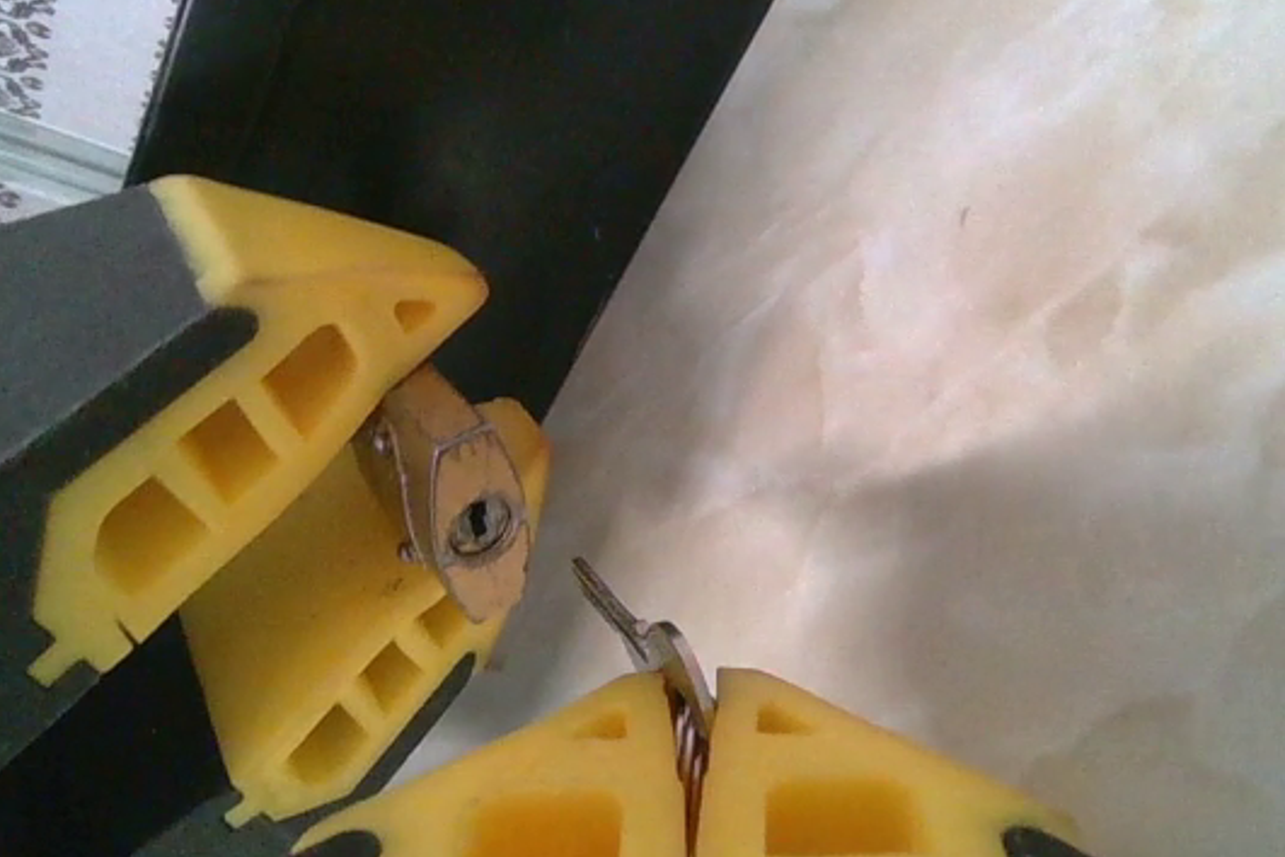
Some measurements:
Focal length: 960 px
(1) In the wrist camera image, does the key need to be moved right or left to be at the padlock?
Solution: left
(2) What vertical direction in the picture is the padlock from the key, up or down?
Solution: up
